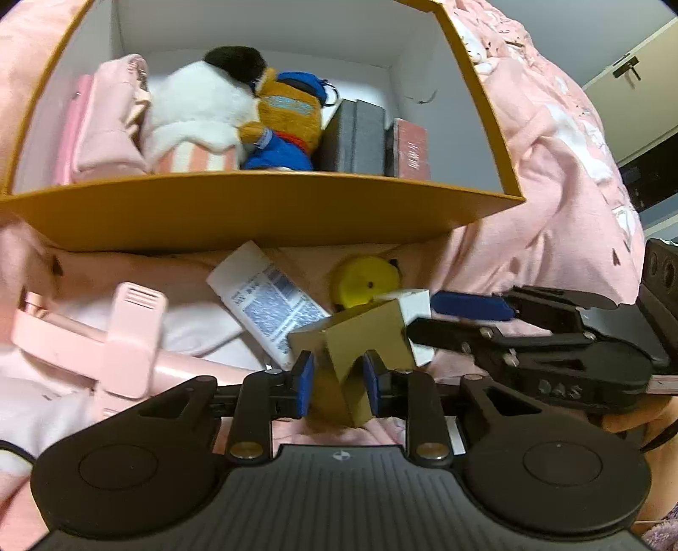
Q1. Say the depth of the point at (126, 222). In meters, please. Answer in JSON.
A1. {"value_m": 0.137}

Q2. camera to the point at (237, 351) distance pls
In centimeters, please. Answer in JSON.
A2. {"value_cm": 19.0}

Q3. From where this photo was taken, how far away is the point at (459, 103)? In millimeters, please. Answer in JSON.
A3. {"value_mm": 222}

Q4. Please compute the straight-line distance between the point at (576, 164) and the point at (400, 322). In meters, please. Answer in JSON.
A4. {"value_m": 0.250}

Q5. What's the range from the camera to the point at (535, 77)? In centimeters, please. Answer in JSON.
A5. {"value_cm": 47.2}

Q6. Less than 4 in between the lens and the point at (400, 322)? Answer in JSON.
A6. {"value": false}

